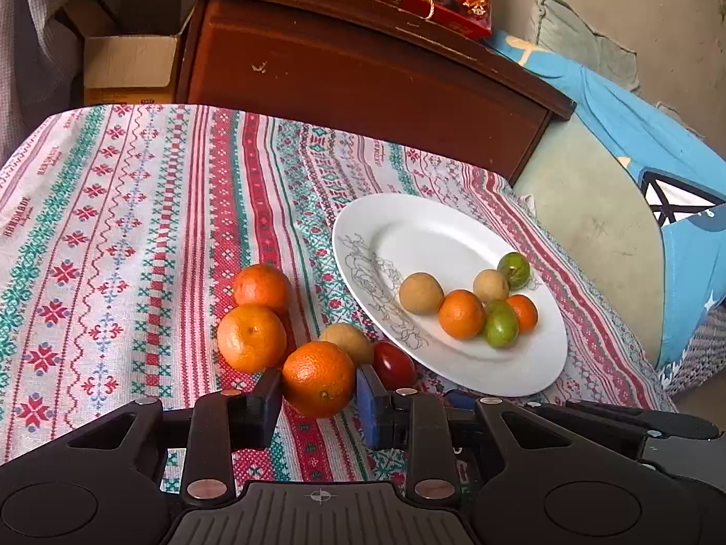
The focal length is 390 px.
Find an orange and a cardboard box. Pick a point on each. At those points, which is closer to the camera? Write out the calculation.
Orange: at (319, 374), depth ≈ 14.1 cm
Cardboard box: at (131, 64), depth ≈ 39.0 cm
Compare the depths: 14.1 < 39.0
Closer: orange
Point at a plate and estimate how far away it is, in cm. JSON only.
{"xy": [386, 236], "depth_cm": 29.8}
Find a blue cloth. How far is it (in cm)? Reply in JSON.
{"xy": [634, 137], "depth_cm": 32.1}
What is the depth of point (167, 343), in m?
0.18
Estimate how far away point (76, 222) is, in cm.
21.3
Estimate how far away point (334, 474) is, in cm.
15.8
